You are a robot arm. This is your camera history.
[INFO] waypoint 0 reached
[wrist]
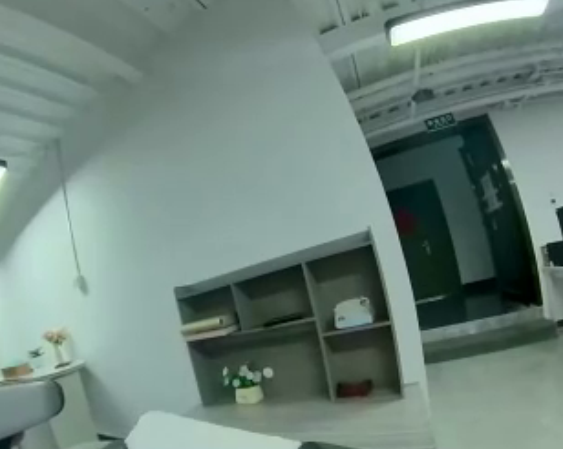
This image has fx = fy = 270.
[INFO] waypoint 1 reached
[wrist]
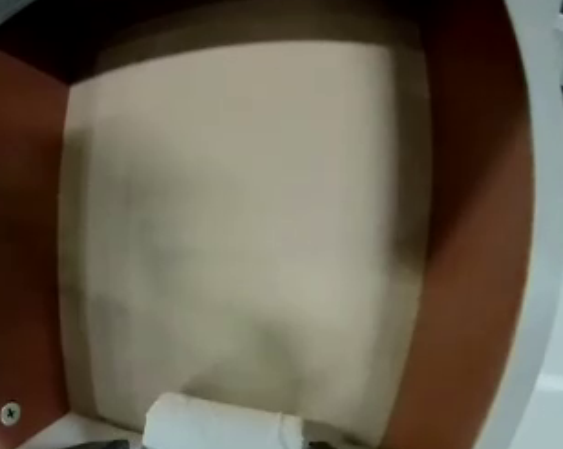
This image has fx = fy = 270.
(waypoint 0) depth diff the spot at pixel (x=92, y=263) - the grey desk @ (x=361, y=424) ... 0.84 m
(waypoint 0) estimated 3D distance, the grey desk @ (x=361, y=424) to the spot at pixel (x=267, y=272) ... 0.62 m
